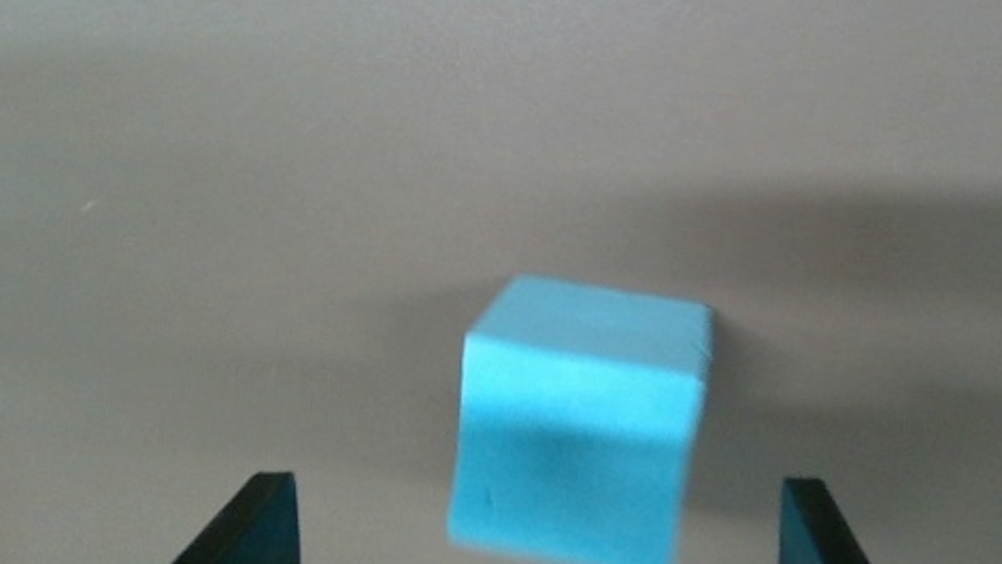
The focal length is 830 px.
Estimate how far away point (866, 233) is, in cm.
25.2
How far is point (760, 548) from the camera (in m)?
0.275
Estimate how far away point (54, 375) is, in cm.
30.5
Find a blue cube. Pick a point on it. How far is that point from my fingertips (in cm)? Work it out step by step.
Where the fingertips would meet: at (546, 496), depth ≈ 16.4 cm
Blue cube: at (583, 375), depth ≈ 20.8 cm
Forward = object depth − fingertip depth = 20.8 − 16.4 = 4.4 cm
Right of the fingertips ≈ 0.6 cm
Down from the fingertips ≈ -1.5 cm
Total distance = √(forward² + right² + down²) = √(4.4² + 0.6² + (-1.5)²) = 4.7 cm
